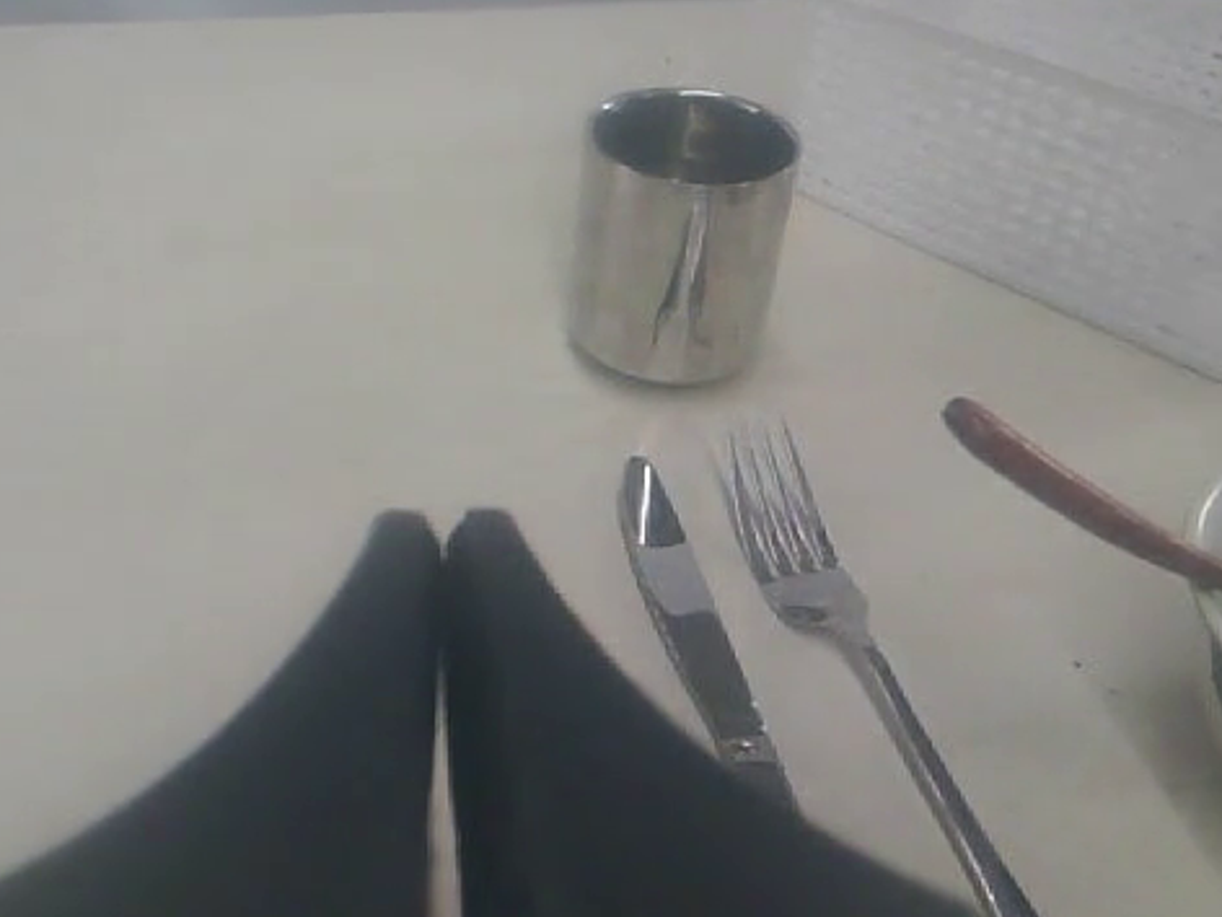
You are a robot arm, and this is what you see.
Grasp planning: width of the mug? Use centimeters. 6.5
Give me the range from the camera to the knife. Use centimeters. 34.2
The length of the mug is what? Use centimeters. 10.5
